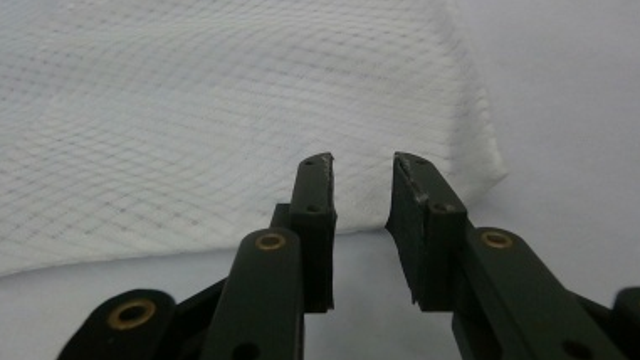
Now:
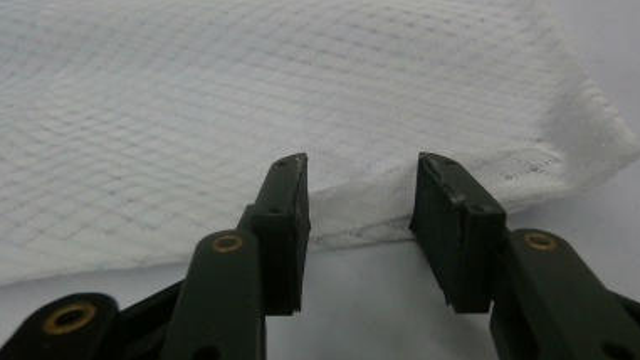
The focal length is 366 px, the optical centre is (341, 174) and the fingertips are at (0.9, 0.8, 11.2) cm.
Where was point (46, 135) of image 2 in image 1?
[39, 150]
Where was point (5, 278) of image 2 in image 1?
[11, 269]
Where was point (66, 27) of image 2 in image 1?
[59, 59]
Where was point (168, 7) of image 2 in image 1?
[142, 38]
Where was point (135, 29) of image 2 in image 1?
[115, 57]
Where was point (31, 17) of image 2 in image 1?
[32, 52]
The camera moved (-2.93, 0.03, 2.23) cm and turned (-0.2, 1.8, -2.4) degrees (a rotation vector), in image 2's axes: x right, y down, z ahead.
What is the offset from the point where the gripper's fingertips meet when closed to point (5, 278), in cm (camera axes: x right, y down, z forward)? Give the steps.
Same point in image 1: (11, 269)
Lens distortion: small, but the shift is too small to rely on once the turn is undone
Depth by eye: about 11.5 cm
Right of the camera = (x - centre x) * depth / focal length = (5 - 341) * 11.5 / 366 = -10.6 cm
Down from the camera = (y - centre y) * depth / focal length = (278 - 174) * 11.5 / 366 = 3.3 cm
From the fingertips = (right, down, depth) - fingertips = (-10.6, 3.3, 11.5) - (0.9, 0.8, 11.2) = (-11.5, 2.5, 0.3) cm
Is that point where the fingertips would close? no
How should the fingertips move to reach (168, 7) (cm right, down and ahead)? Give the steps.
Same point in image 1: (142, 38)
Lens distortion: small
Without the rotation = (142, 38) rotated by (0.2, -1.8, 2.4) degrees = (133, 26)
Parallax in x = 133 - 168 = -35 px
Pixels from centre = 133 - 341 = -208 px
Depth = (focal length * move right - pixels from centre * move ahead) / parallax = (366 * (-2.93) - (-208) * 2.23) / (-35) = (-1072.38 - (-463.84)) / (-35) = -608.54 / (-35) = 17.4 cm
Right of the camera = (x - centre x) * depth / focal length = (168 - 341) * 17.4 / 366 = -8.2 cm
Down from the camera = (y - centre y) * depth / focal length = (7 - 174) * 17.4 / 366 = -7.9 cm
From the fingertips = (right, down, depth) - fingertips = (-8.2, -7.9, 17.4) - (0.9, 0.8, 11.2) = (-9.1, -8.7, 6.2) cm
Is that point where the fingertips would close? no
